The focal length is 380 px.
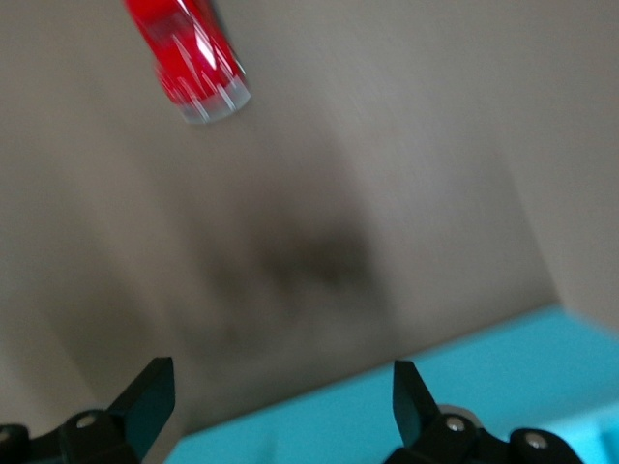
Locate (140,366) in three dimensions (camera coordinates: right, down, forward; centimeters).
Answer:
(-12.5, 9.7, 27.1)

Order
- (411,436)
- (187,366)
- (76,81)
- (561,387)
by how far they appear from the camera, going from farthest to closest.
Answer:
(187,366)
(76,81)
(561,387)
(411,436)

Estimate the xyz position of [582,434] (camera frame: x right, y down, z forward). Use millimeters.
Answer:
(111, 82, 152)

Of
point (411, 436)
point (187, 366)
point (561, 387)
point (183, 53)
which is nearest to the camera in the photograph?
point (411, 436)

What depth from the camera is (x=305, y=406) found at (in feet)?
0.83

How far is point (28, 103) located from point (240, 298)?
0.603 ft

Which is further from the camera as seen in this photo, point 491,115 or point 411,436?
point 491,115

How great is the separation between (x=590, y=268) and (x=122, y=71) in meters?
0.32

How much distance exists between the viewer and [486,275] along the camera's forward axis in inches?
9.67

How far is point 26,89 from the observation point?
234 millimetres

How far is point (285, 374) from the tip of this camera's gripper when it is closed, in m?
0.11

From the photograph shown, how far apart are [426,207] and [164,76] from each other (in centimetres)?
17.6

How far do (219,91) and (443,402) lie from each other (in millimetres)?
215

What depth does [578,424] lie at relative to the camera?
0.15 m

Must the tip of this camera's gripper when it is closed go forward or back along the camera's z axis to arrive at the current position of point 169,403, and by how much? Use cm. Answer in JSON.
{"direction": "back", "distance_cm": 1.8}

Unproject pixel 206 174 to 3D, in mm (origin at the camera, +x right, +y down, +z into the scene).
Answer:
(-68, -38, 240)

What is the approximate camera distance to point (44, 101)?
0.771 feet

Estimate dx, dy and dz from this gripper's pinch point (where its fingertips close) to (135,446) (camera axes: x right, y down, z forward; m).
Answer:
(-0.044, 0.007, -0.048)

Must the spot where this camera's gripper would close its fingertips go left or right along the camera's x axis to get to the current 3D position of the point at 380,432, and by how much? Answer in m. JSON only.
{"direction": "right", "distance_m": 0.047}

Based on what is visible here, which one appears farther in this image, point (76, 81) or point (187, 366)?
point (187, 366)

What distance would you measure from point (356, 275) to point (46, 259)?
21.4 cm

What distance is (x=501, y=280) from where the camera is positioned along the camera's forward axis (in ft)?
0.81

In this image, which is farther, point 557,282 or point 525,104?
point 557,282

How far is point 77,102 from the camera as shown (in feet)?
0.77

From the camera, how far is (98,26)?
224 mm

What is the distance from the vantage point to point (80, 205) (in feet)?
0.81

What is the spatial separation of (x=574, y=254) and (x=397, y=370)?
6.92 inches
